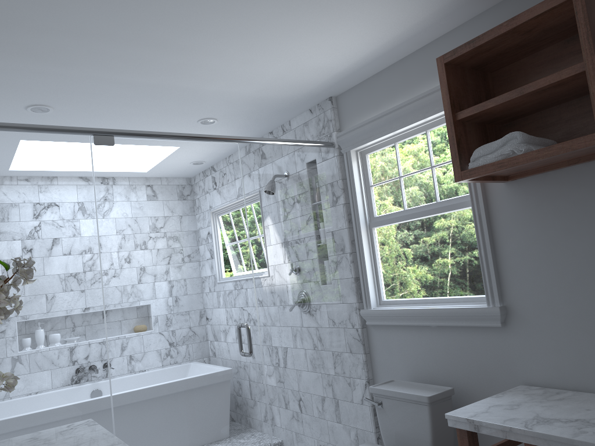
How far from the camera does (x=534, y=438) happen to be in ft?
5.84

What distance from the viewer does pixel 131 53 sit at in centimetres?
248

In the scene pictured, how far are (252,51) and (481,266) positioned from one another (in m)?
1.58

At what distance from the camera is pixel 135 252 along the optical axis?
690 cm

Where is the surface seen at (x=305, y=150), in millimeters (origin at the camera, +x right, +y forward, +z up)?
(113, 7434, 1044)

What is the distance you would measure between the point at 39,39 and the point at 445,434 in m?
2.66

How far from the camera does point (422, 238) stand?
14.9 m

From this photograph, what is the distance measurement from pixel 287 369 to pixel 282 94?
3517 mm

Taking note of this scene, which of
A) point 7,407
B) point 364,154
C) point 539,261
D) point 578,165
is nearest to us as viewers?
point 578,165

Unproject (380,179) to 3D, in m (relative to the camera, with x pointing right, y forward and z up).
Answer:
(2.59, 16.02, 1.35)

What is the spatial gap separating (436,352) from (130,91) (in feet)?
7.42

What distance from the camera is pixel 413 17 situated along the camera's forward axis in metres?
2.47

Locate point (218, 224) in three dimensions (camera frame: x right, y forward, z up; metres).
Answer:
(-1.13, 7.40, -0.02)

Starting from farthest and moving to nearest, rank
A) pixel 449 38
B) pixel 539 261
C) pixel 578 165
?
pixel 449 38, pixel 539 261, pixel 578 165

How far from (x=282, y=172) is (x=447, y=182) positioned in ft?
29.5

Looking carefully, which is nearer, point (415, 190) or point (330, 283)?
point (330, 283)

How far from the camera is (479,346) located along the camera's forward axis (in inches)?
102

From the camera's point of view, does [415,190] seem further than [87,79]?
Yes

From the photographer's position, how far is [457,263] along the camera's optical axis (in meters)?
14.3

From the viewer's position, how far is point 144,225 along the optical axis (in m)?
7.19

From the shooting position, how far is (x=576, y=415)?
188cm

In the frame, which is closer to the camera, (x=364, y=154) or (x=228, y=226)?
(x=364, y=154)

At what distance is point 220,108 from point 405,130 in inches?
48.7
